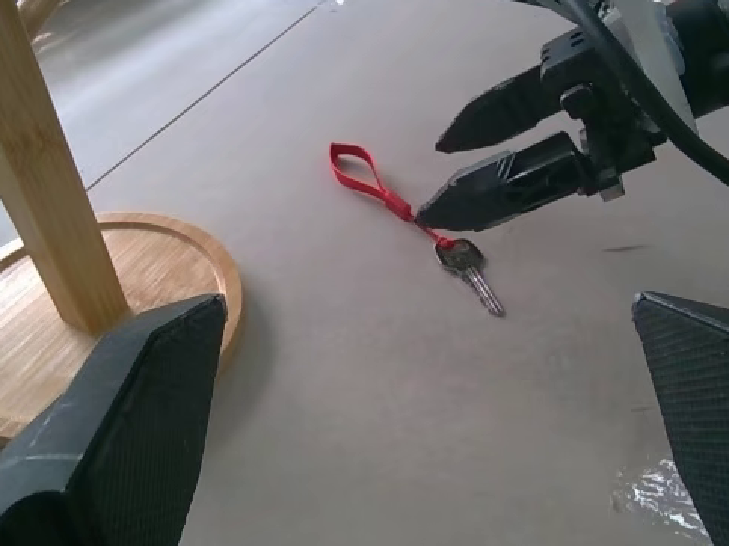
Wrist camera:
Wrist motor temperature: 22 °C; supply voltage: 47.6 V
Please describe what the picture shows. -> The picture shows a key on a red strap lying on a grey surface, with a black robotic gripper reaching over it, a wooden stand with a round base to the left, and two dark gripper fingers at the edges.
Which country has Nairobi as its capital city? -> Kenya
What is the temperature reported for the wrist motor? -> The reported wrist motor temperature is 22 °C.
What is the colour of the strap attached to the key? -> The strap attached to the key is red.
Checking: how far is the keychain at (381, 189) from my camera right now in centimetres? A rough figure will do. -> Seen from the camera, the keychain at (381, 189) lies at a depth of 34cm.
distance from the keychain at (381, 189) to the spot at pixel (322, 184) in centimetres? A rough figure will do. -> As the crow flies, the keychain at (381, 189) to the spot at pixel (322, 184) is 4cm.
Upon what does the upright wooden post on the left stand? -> A round wooden base
